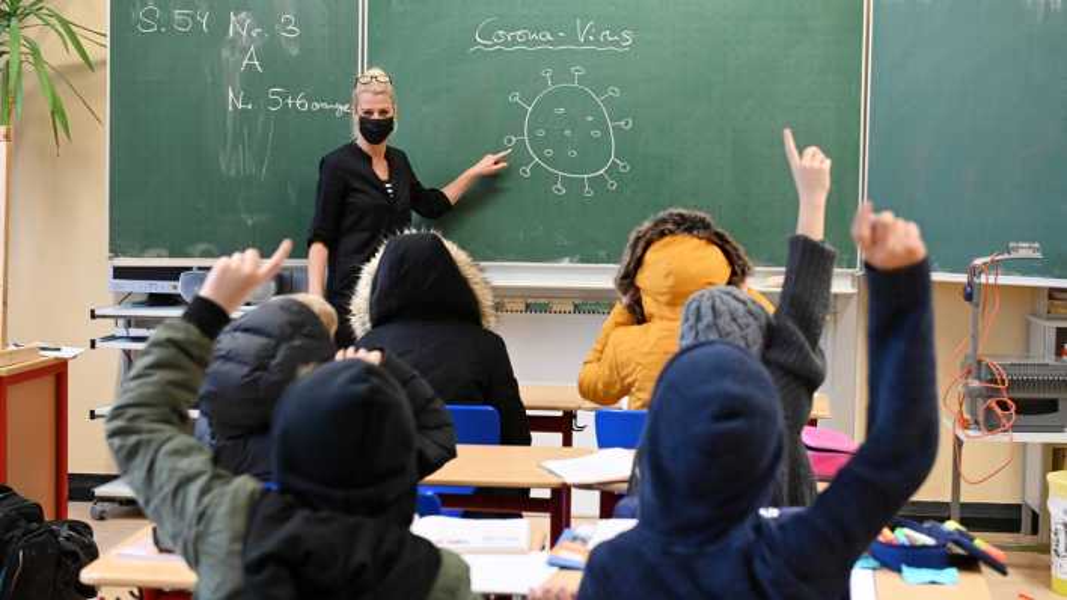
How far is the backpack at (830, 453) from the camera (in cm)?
355.7
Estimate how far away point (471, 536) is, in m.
2.689
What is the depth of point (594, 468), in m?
3.182
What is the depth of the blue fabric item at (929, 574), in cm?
240.8
